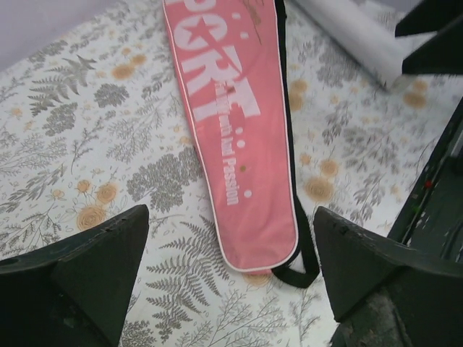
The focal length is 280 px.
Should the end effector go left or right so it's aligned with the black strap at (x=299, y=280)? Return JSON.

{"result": "right"}

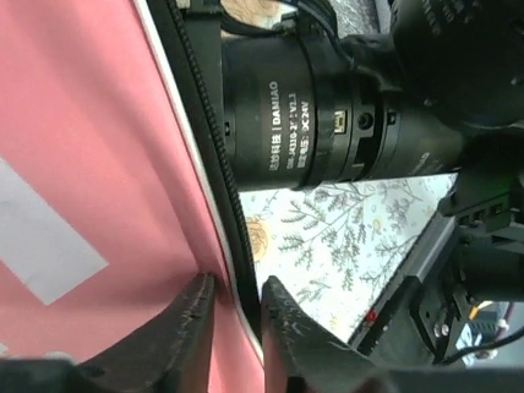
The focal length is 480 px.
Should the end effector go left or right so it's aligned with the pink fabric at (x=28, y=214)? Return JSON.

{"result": "left"}

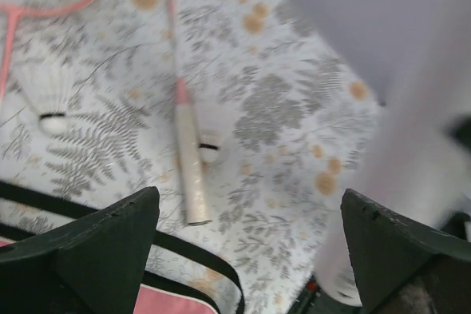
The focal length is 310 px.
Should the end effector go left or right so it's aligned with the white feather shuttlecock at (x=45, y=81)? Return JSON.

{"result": "left"}

